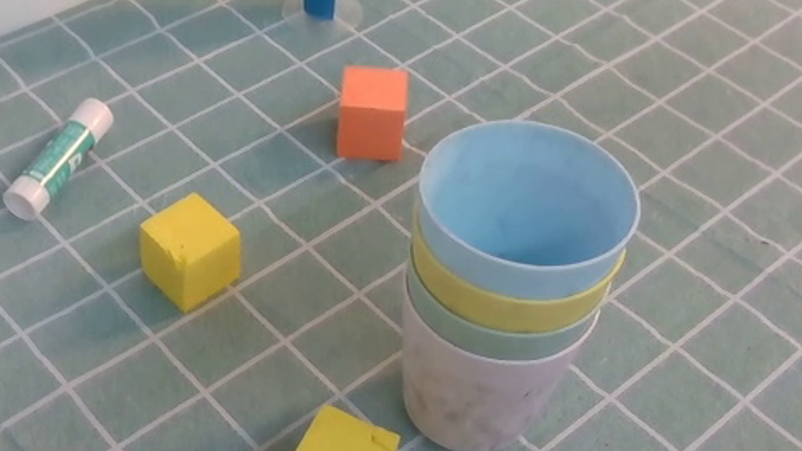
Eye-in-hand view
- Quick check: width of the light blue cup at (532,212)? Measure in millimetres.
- Looks like 74 millimetres.
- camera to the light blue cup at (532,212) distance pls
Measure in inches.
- The camera is 15.4 inches from the light blue cup at (532,212).
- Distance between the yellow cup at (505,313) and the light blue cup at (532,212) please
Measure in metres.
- 0.057 metres or so.
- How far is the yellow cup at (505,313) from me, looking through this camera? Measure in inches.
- 14.0 inches, roughly.
